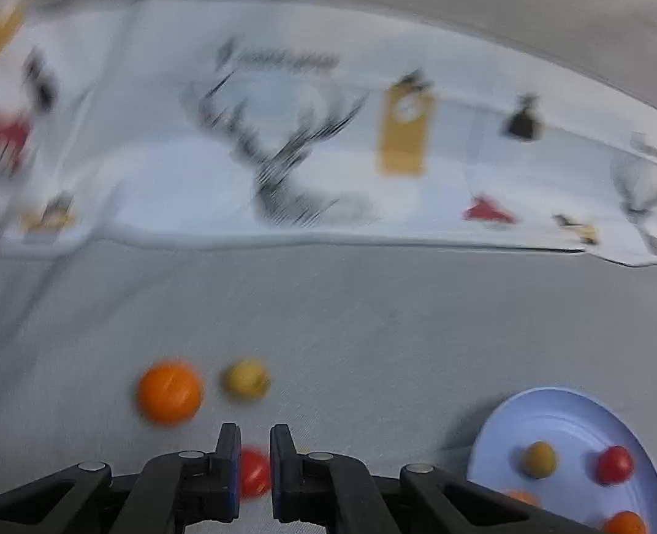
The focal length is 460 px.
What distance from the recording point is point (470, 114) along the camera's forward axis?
532 mm

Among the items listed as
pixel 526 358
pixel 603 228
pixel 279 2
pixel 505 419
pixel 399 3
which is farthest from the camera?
pixel 603 228

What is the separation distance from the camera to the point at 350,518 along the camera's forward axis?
0.236 ft

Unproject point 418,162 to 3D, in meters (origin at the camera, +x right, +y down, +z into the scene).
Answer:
(0.112, -0.129, 0.545)

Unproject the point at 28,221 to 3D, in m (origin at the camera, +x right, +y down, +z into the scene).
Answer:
(-0.277, -0.051, 0.360)

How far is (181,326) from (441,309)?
0.218 metres

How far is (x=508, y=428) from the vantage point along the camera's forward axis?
0.296 meters

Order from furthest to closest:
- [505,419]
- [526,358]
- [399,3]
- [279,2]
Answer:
[399,3], [279,2], [526,358], [505,419]

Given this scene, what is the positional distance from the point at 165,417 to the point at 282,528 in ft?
0.304

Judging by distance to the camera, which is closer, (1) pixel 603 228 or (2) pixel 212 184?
(2) pixel 212 184

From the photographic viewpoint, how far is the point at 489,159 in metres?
0.567

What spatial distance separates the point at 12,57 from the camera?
28.4cm

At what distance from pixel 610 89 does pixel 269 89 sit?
0.497 metres

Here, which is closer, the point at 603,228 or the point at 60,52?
the point at 60,52

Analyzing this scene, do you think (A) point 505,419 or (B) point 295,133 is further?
(B) point 295,133

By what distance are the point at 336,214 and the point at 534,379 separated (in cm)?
24.7

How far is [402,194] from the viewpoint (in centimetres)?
51.4

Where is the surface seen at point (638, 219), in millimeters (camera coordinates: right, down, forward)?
(547, -100, 662)

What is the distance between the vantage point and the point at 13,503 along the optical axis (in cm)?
6.2

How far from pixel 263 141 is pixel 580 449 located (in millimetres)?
433

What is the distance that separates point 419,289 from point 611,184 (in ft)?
1.544

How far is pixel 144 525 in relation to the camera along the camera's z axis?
63 millimetres

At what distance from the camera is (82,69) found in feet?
1.259
